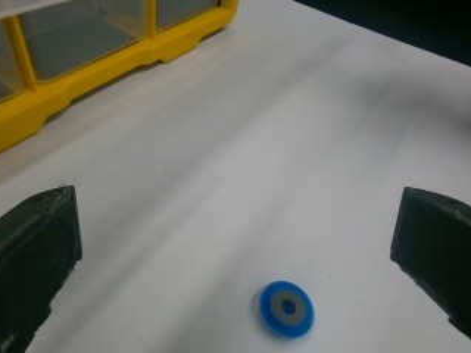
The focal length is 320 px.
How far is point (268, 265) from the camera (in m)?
0.189
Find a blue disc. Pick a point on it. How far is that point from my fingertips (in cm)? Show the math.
Where the fingertips would meet: pixel (234, 197), depth ~ 11.4 cm
Blue disc: pixel (286, 308), depth ~ 16.8 cm
Forward = object depth - fingertip depth = 16.8 - 11.4 = 5.4 cm
Right of the fingertips ~ 3.2 cm
Down from the fingertips ~ 6.2 cm
Total distance = sqrt(forward**2 + right**2 + down**2) = sqrt(5.4**2 + 3.2**2 + 6.2**2) = 8.8 cm
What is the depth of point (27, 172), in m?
0.209
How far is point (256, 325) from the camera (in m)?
0.166
